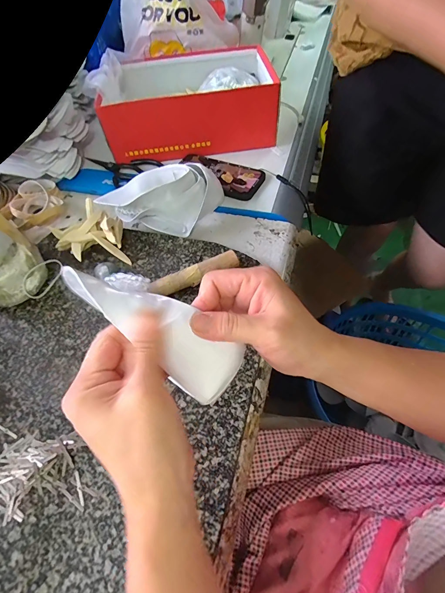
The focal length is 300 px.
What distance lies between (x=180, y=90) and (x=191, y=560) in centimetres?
77.2

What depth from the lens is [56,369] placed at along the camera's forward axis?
342mm

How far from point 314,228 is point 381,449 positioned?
111.0 cm

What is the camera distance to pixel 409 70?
453 millimetres

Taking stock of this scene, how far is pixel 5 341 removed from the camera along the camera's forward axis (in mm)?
366

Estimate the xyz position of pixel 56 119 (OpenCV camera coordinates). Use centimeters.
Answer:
(-29.4, -31.5, 52.7)

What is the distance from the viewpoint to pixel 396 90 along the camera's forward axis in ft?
1.603

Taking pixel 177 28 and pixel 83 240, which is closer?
pixel 83 240

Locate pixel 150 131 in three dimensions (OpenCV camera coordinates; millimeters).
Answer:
(-132, -302, 543)

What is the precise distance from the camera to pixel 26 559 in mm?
247

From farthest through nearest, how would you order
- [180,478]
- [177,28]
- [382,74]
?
[177,28], [382,74], [180,478]

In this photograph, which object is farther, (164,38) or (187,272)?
(164,38)

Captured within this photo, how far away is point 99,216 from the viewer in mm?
461

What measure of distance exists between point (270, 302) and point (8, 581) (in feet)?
1.010

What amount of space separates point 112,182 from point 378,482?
605 millimetres

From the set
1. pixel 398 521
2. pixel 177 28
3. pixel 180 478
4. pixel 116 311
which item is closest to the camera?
pixel 180 478

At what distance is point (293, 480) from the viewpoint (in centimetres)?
35.1

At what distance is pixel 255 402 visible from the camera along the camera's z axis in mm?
334

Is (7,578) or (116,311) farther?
(7,578)

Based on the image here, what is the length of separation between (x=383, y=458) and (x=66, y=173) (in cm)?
66.7

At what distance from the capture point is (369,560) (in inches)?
11.02

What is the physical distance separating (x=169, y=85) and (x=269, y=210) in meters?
0.393

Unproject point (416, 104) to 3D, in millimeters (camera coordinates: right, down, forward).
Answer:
(317, -314, 485)
